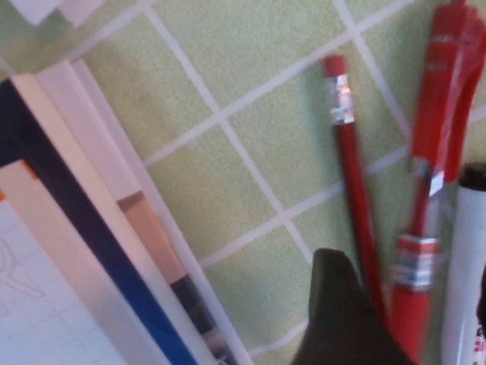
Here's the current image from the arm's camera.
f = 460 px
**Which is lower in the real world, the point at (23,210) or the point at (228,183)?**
The point at (228,183)

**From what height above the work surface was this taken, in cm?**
Roughly 14.6 cm

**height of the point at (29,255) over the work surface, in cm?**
Roughly 3.6 cm

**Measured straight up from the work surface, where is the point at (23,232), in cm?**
Roughly 3.6 cm

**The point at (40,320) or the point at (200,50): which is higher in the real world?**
The point at (40,320)

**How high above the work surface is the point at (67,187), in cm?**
Roughly 2.0 cm

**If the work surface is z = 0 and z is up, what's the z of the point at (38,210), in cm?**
Roughly 2.8 cm

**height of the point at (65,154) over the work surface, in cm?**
Roughly 1.7 cm

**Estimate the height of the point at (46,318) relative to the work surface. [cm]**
Roughly 3.5 cm

